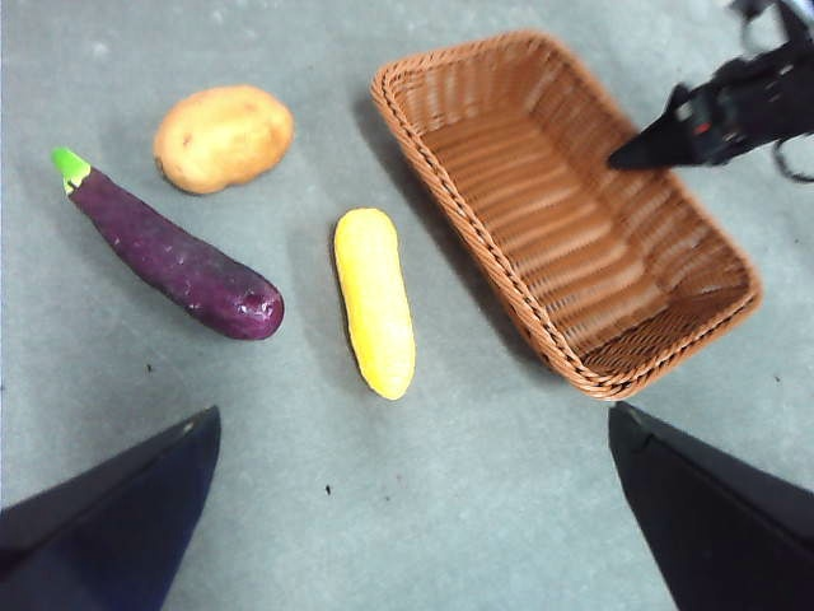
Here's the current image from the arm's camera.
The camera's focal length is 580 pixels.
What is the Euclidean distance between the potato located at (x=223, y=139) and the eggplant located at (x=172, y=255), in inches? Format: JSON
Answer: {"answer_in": 3}
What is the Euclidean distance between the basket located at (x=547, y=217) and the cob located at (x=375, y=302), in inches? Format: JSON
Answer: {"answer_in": 8}
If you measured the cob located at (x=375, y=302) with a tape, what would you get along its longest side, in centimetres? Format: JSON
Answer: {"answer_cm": 13}
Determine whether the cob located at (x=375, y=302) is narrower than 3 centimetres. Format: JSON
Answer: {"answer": false}
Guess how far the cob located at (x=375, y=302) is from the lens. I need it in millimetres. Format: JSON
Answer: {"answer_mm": 360}
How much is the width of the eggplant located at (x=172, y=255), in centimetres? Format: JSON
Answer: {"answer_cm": 4}
